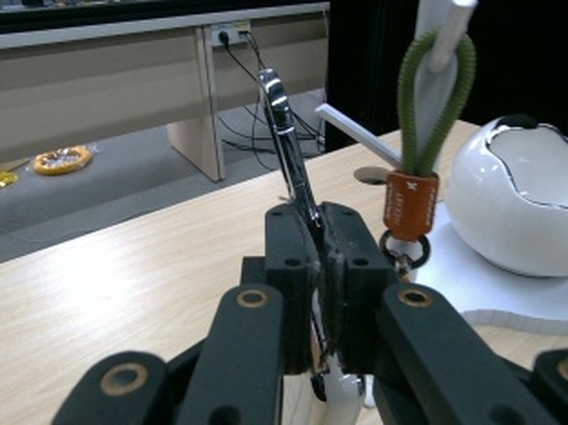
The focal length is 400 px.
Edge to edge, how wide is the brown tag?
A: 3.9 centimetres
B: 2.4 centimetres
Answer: B
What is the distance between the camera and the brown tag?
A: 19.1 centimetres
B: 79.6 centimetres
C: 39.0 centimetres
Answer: A
